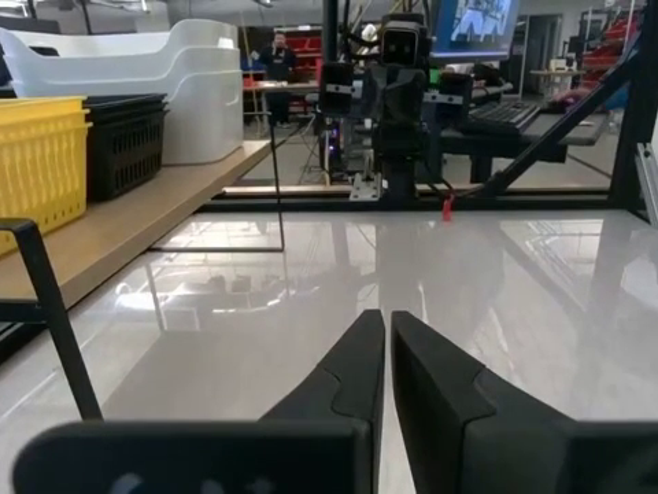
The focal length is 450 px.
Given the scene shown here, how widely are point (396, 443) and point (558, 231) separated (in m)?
0.336

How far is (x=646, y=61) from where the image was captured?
574 mm

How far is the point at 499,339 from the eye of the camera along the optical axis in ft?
1.094

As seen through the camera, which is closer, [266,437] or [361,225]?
[266,437]

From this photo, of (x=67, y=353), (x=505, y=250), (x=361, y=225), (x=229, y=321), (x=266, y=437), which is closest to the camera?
(x=266, y=437)

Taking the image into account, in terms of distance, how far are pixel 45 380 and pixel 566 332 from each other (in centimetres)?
39.6

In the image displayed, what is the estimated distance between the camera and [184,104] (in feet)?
1.887

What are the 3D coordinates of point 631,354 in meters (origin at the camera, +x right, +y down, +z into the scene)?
(0.215, 0.077, 0.304)

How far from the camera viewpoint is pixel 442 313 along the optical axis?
37.0 centimetres

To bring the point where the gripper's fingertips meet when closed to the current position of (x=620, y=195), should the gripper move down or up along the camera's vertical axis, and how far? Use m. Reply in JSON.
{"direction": "up", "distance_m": 0.089}

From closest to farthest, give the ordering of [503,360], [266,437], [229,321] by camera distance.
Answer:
[266,437] < [503,360] < [229,321]

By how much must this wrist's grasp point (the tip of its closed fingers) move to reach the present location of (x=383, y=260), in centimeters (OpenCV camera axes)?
(4.1, -0.7, 34.5)

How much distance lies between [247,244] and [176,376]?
0.207 m

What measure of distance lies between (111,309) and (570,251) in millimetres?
448

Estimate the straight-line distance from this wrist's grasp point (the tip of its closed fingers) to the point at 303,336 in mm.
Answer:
250

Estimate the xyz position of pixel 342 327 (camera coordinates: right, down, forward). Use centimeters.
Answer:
(1.1, 6.5, 36.0)

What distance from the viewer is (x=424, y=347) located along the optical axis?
81 mm

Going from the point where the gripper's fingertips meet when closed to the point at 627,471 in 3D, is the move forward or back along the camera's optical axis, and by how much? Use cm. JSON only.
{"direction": "back", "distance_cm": 7.4}

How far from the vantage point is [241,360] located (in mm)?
335

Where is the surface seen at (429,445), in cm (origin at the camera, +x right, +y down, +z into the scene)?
(1.6, 3.2, 7.1)

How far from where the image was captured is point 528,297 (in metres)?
0.378

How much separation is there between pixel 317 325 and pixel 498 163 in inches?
19.30

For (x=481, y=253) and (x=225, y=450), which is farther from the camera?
(x=481, y=253)

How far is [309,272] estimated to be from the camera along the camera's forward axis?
43.8 centimetres

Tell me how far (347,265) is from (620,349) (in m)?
0.244

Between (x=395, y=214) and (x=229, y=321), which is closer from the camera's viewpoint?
(x=229, y=321)

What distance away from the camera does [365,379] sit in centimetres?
6.9
